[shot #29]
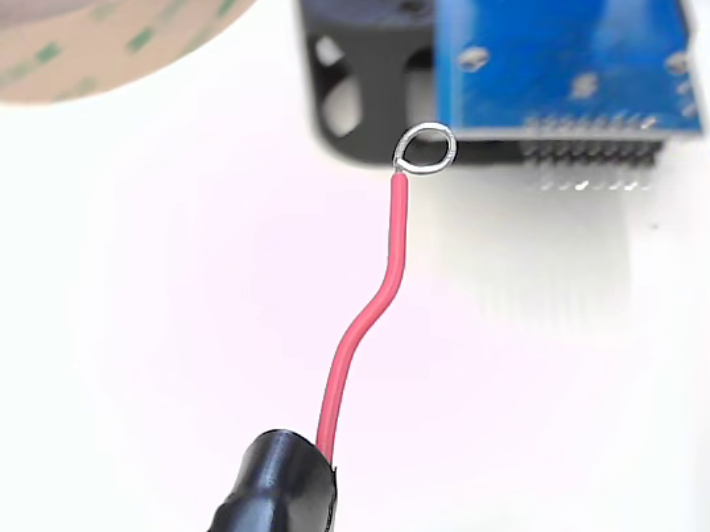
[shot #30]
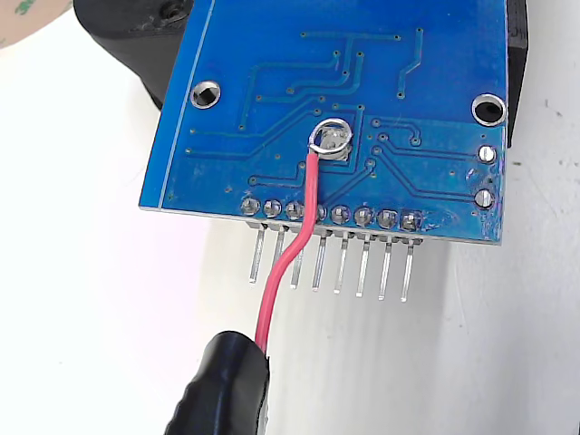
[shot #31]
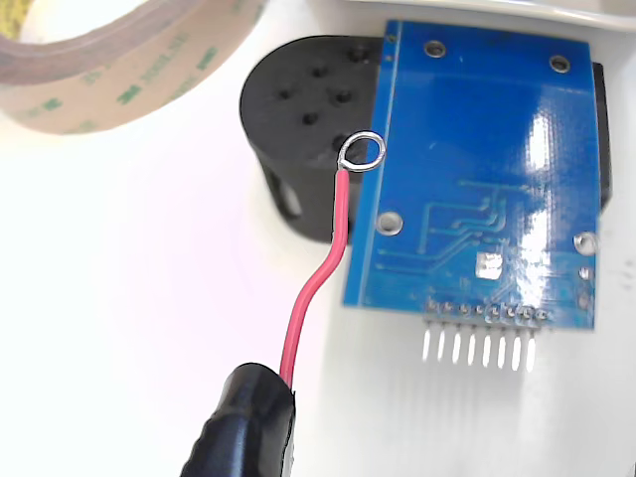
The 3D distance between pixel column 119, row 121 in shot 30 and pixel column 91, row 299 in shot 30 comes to 7.9 cm.
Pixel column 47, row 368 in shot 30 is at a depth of 23.2 cm.
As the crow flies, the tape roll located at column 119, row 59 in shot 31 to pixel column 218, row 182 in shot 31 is 8.3 cm.
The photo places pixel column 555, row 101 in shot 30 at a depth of 21.7 cm.
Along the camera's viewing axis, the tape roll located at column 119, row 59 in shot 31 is 32.2 cm out.
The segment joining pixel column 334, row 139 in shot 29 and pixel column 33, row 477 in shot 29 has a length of 18.5 cm.
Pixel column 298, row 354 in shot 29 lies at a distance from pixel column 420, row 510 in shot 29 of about 7.5 cm.
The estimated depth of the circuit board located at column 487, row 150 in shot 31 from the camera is 24.0 cm.
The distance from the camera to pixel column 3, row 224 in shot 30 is 26.0 cm.
